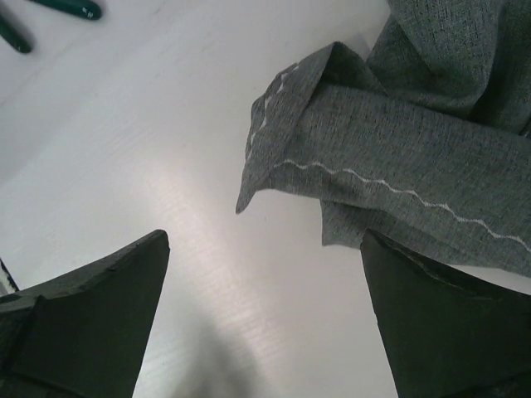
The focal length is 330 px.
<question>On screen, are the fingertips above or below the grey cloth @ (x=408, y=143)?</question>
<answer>below</answer>
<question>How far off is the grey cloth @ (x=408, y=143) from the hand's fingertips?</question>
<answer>~10.3 cm</answer>
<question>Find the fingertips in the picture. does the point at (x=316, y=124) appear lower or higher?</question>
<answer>higher</answer>
